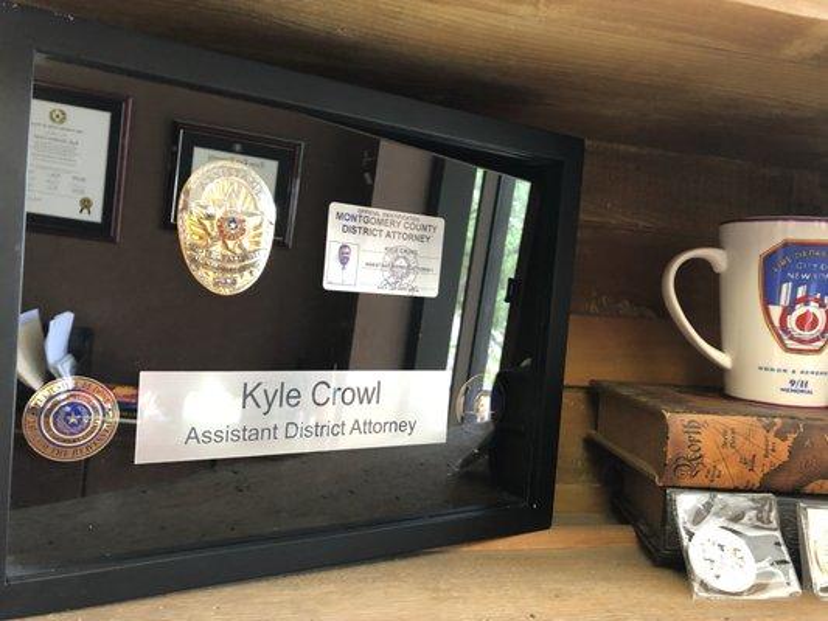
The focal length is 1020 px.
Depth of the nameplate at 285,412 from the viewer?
0.653 m

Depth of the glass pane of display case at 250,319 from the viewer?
0.638 m

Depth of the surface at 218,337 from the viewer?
0.630 m

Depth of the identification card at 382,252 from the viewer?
0.678 m

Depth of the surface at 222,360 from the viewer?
0.632 m

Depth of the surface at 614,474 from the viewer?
0.858 m

